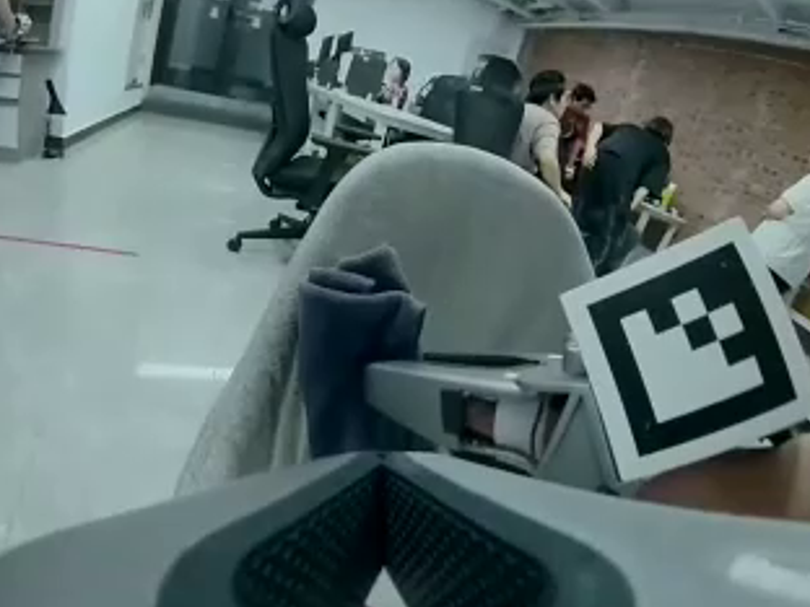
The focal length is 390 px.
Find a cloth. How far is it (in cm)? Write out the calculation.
Position in the image: (351, 348)
Edges: (299, 352), (419, 352)
Size in pixels = 419 - 299 = 120 px
Actual size: about 6.6 cm
Depth = focal length * actual size / size in pixels = 390 * 6.6 / 120 = 21.4 cm
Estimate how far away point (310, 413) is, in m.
0.22
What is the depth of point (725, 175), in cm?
257.9
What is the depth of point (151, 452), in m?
0.78
